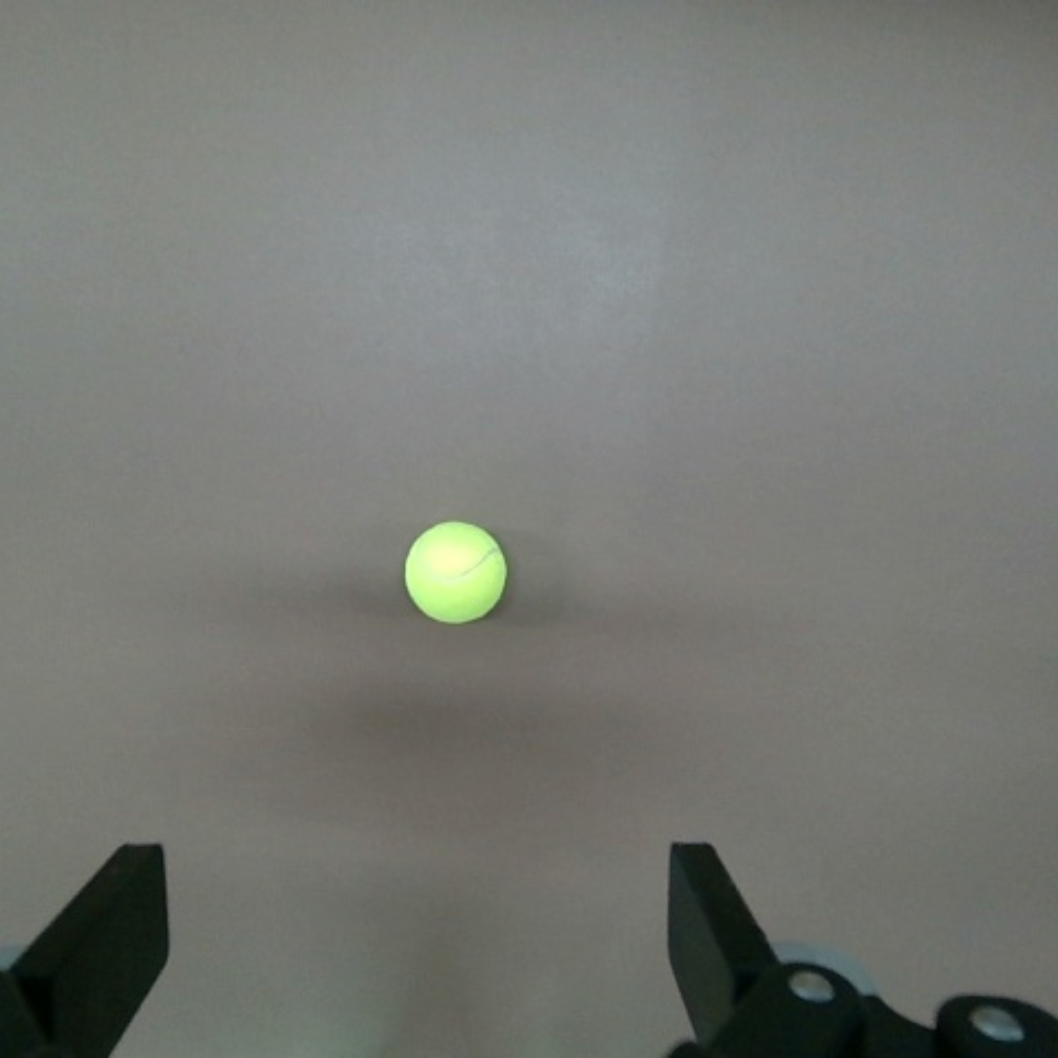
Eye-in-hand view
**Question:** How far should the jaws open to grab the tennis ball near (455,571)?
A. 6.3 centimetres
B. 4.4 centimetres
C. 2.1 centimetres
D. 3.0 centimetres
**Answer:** A

